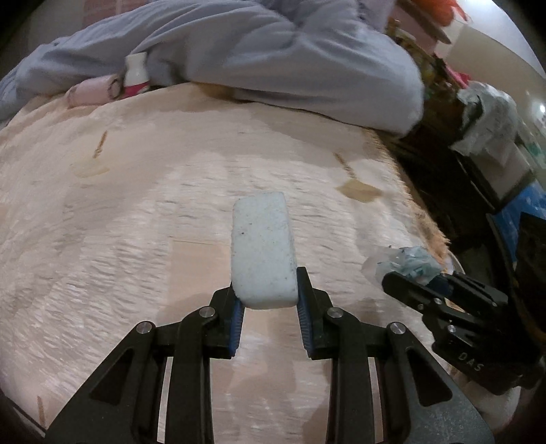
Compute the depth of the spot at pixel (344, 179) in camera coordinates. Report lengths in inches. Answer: 11in.
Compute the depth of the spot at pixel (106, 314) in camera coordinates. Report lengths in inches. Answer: 5in.
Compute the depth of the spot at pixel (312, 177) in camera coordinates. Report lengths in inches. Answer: 11in.
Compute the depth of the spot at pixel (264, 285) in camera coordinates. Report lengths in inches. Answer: 4in.
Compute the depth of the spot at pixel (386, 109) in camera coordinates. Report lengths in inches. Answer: 11in.
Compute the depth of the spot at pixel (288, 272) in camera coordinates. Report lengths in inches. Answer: 4in.
